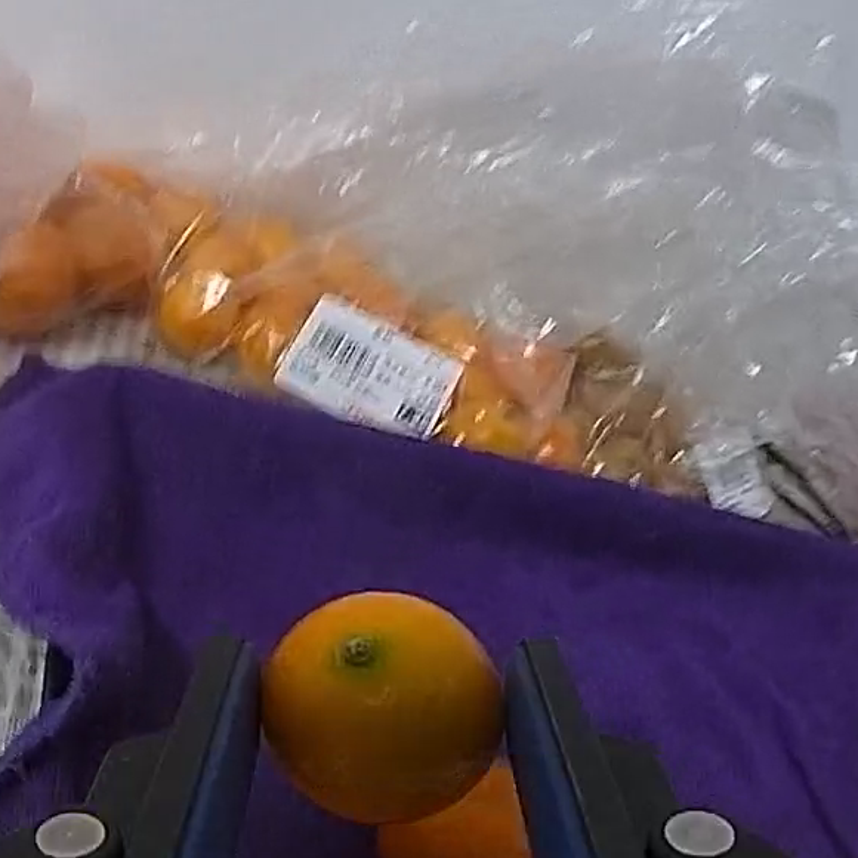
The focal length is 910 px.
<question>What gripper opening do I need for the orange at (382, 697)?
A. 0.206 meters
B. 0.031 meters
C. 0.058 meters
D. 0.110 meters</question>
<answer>B.</answer>
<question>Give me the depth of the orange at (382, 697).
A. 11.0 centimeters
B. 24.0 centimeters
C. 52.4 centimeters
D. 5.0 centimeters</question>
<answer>A.</answer>
